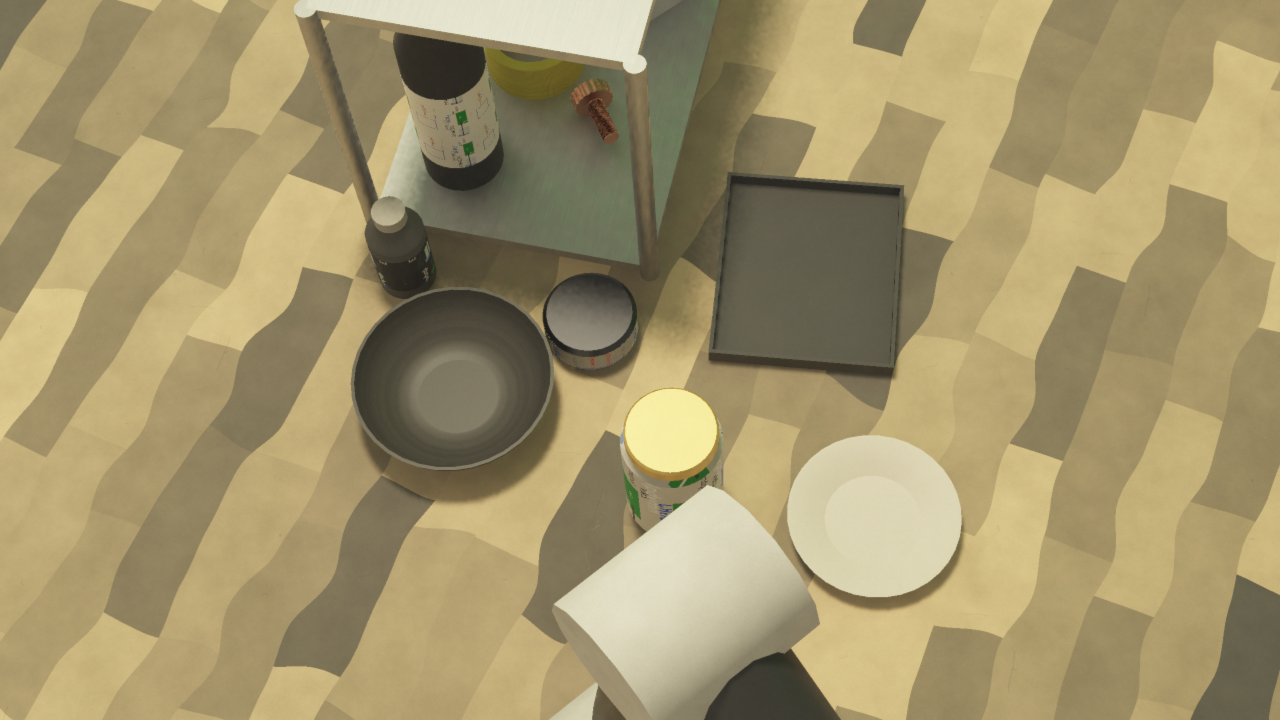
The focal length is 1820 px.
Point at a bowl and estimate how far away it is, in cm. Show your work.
Position in the image: (452, 378)
Edge pixels: (351, 379), (553, 379)
Span in pixels = 553 - 351 = 202 px
True span ≈ 17.8 cm
Depth = focal length * true span / span in pixels = 1820 * 17.8 / 202 = 160.4 cm
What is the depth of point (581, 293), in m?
1.64
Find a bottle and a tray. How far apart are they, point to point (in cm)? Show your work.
Bottle: pixel (399, 248), depth ≈ 160.9 cm
Tray: pixel (808, 274), depth ≈ 167.4 cm
Offset across the image ≈ 36.8 cm
Depth offset = 167.4 - 160.9 = 6.5 cm
Distance = sqrt(offset across the image^2 + depth offset^2) = sqrt(36.8^2 + 6.5^2) = 37.4 cm
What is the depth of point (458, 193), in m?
1.72
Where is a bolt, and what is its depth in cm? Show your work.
Position in the image: (595, 106)
Edge pixels: (584, 82), (613, 141)
Span in pixels = sqrt((613 - 584)^2 + (141 - 82)^2) = 66 px
True span ≈ 6.4 cm
Depth = focal length * true span / span in pixels = 1820 * 6.4 / 66 = 176.5 cm
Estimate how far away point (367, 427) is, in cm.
157.9
